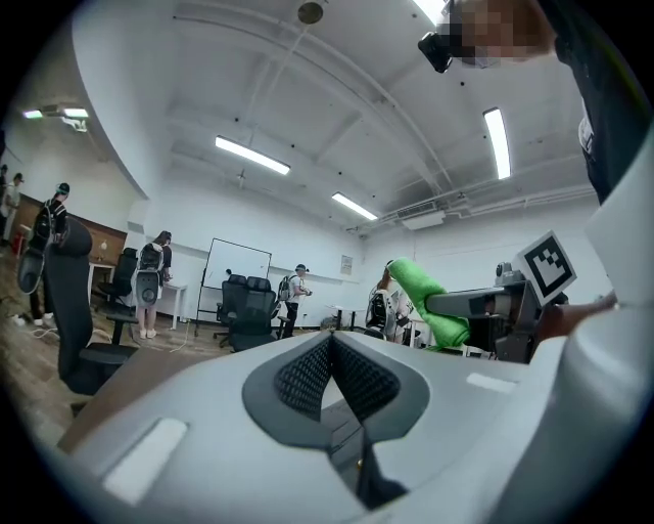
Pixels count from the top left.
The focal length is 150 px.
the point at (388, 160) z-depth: 8 ft
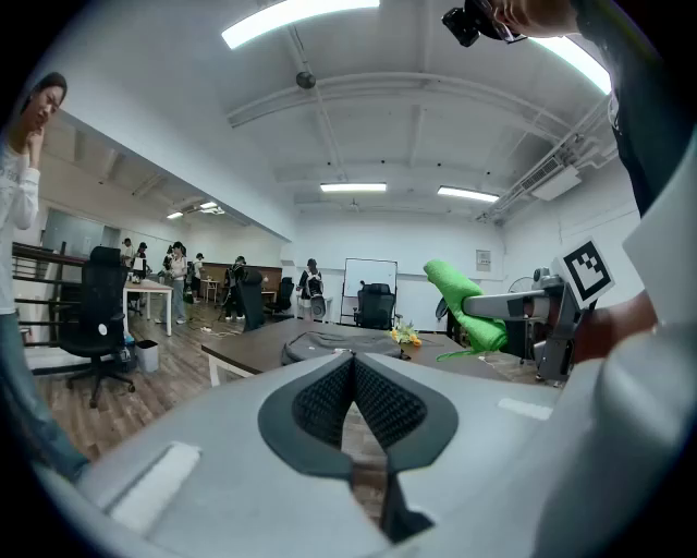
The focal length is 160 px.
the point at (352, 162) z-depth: 9 ft
